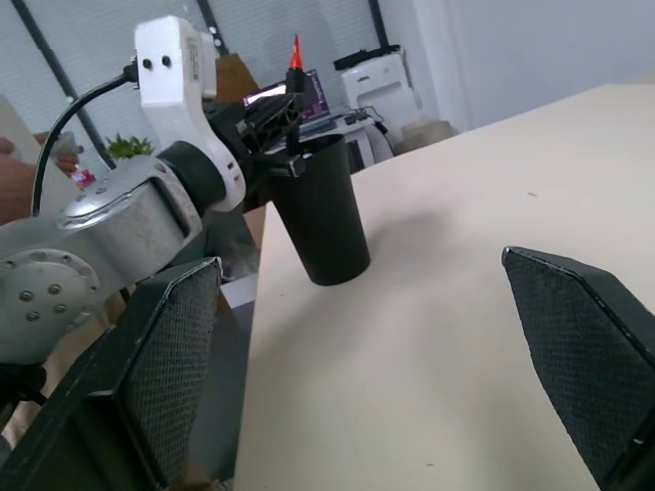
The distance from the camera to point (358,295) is 13.3 inches.
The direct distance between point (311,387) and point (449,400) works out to 3.5 inches.
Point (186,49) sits 9.2 inches from the camera.
